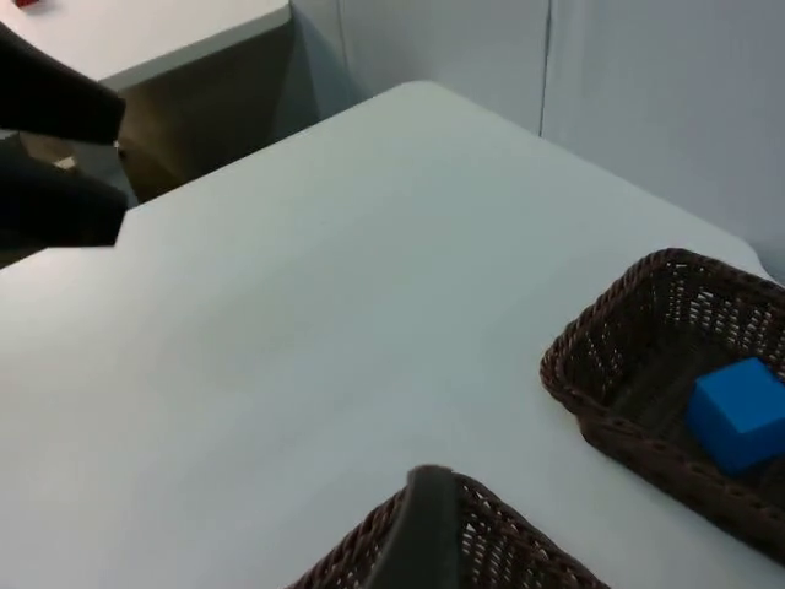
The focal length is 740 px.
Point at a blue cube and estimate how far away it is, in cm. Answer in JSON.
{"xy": [739, 414], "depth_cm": 49.6}
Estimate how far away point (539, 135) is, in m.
0.88
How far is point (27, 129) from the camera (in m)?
0.31
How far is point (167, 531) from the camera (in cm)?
54.6
